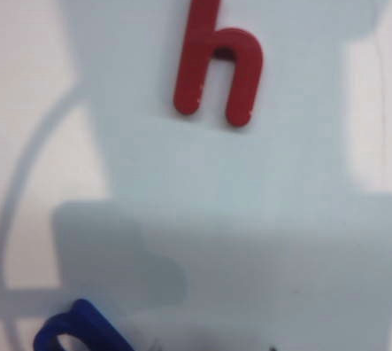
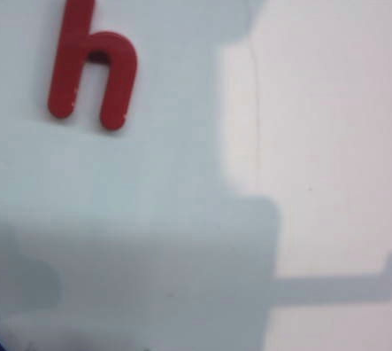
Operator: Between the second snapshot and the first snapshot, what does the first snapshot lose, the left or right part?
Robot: Right.
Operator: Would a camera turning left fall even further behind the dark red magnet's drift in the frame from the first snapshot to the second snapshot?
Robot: No.
